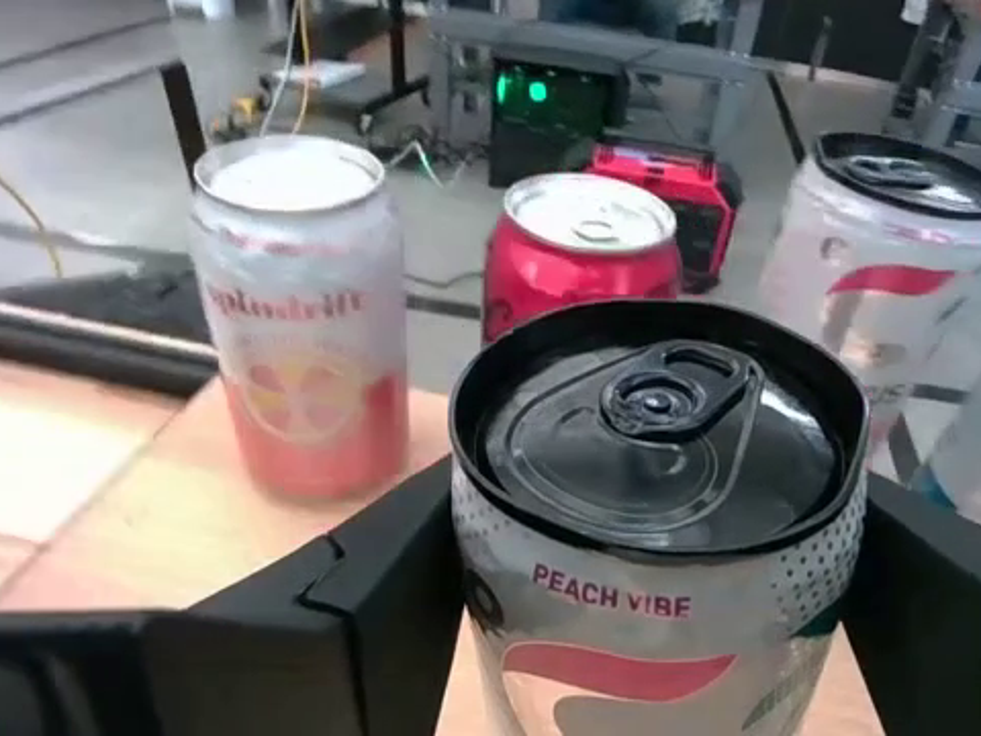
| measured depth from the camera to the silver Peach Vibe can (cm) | 7.3 |
